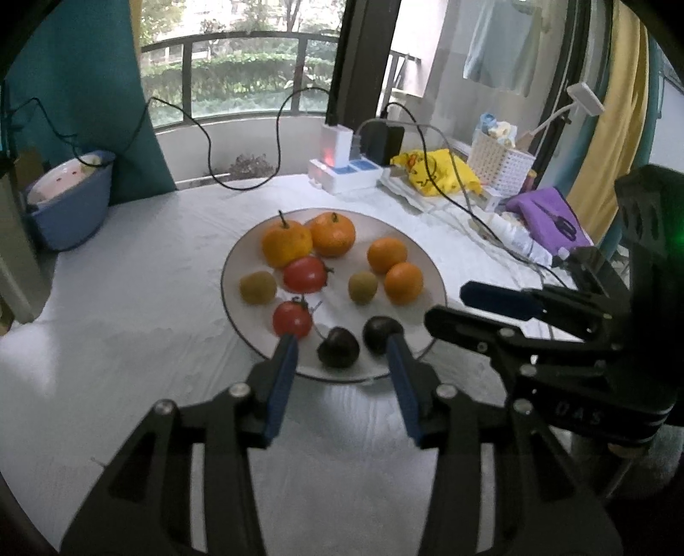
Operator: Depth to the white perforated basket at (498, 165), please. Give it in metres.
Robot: 0.361 metres
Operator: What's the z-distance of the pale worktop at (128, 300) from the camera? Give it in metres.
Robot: 0.174 metres
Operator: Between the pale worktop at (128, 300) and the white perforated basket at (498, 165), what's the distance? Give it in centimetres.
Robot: 53.9 centimetres
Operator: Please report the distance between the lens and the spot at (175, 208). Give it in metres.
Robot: 0.276 metres
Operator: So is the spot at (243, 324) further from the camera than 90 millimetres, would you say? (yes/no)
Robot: Yes
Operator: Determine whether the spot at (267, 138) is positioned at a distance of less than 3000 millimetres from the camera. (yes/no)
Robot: Yes
